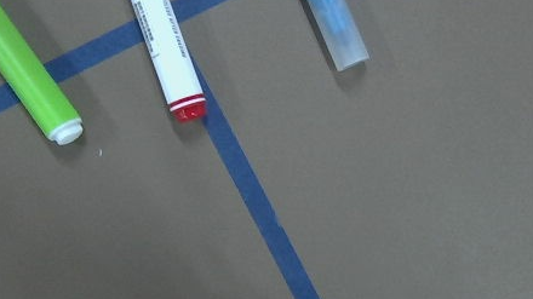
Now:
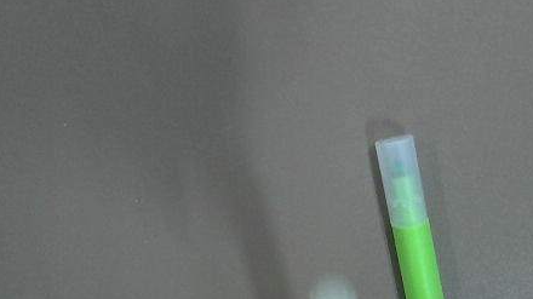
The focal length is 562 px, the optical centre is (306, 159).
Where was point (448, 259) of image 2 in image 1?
out of view
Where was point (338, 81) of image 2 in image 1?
out of view
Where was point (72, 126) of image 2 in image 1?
out of view
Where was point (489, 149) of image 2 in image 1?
out of view
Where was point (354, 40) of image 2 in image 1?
out of view
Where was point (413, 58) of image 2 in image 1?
out of view
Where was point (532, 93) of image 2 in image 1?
out of view
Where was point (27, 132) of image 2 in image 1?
out of view
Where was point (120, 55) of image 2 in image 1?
out of view
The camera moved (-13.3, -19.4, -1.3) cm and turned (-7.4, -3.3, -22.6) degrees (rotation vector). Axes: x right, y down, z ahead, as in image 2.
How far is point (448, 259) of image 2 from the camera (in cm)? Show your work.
In image 1: out of view, so can't triangulate
Depth ≈ 24.4 cm
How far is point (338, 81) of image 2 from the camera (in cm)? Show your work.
In image 1: out of view, so can't triangulate
Depth ≈ 23.0 cm
